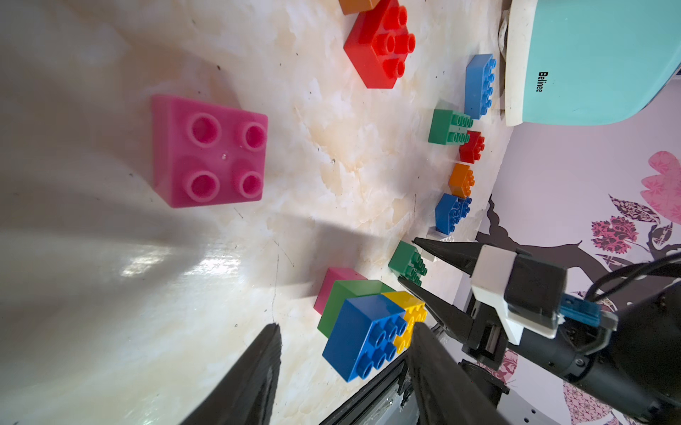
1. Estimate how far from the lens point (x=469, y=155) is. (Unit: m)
0.336m.
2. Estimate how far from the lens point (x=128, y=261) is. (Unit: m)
0.082m.
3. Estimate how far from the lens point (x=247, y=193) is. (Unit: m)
0.084m.
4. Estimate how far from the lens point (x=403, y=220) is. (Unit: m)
0.253m.
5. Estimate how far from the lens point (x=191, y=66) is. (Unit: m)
0.081m.
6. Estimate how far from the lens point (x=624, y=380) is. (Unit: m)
0.180m.
